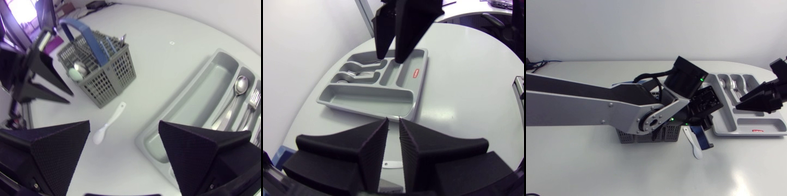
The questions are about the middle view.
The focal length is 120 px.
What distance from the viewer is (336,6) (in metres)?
0.649

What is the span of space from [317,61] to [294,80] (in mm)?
189

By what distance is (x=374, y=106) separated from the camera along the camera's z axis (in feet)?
1.171

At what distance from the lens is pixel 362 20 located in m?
0.906

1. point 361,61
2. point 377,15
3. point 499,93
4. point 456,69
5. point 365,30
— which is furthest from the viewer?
point 365,30

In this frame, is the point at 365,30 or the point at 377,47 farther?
the point at 365,30

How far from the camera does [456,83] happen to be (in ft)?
1.016

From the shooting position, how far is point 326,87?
427 mm

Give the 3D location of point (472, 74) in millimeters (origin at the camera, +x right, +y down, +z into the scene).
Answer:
(235, -67, 308)

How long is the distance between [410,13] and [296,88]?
685mm

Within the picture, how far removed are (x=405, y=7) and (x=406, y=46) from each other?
0.152 ft

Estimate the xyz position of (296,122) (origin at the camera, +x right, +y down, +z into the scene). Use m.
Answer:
(-0.484, 0.134, 0.463)

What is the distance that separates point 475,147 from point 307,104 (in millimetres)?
670

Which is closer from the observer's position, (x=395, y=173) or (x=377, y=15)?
(x=377, y=15)

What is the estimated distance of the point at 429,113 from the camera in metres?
0.288

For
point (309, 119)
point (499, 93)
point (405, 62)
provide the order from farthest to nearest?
point (309, 119) > point (405, 62) > point (499, 93)

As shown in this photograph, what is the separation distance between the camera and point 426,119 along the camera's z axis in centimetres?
27.8

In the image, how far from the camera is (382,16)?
6.90 inches

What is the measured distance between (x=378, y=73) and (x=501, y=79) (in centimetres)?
39.4

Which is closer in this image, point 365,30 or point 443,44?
point 443,44

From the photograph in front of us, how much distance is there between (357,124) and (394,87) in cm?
15.1

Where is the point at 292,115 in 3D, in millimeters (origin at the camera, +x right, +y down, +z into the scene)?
(-543, 107, 492)

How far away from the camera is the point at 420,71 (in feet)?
1.118
